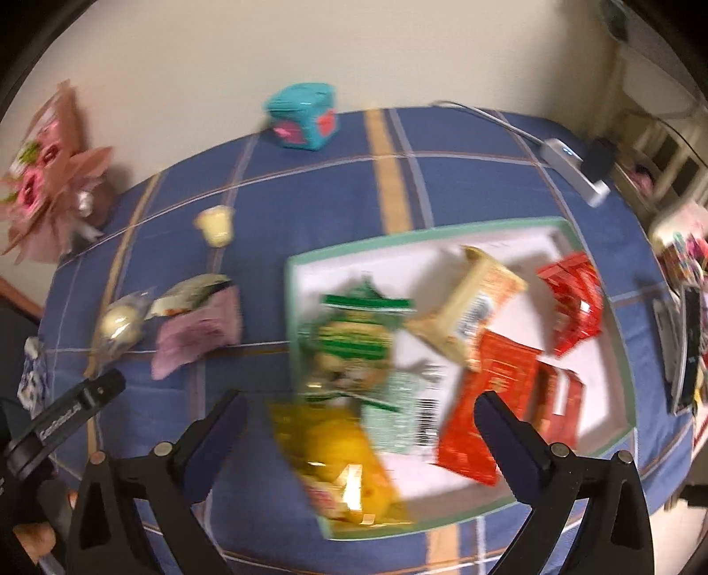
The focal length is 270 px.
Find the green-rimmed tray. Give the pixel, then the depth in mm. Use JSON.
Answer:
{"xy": [589, 369], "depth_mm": 189}

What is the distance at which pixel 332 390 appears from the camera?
0.567 ft

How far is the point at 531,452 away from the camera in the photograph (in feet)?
0.20

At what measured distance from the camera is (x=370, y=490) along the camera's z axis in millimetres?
138

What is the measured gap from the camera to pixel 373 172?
300 millimetres

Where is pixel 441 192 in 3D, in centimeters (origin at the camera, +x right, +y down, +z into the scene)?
(9.5, -13.6, 28.0)

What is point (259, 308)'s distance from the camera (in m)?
0.25

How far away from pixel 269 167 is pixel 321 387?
1.032 feet

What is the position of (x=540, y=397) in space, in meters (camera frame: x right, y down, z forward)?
(0.148, 0.070, 0.177)

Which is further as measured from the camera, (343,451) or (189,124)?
(189,124)

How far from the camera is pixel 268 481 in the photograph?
0.19 metres

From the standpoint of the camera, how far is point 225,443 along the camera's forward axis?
0.08 m

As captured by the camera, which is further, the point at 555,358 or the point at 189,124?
the point at 189,124

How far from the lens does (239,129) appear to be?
14.70 inches

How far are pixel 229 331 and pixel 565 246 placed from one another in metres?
0.35

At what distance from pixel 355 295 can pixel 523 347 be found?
14.5cm

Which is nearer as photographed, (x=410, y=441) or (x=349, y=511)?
(x=349, y=511)

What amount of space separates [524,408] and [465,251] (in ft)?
0.46
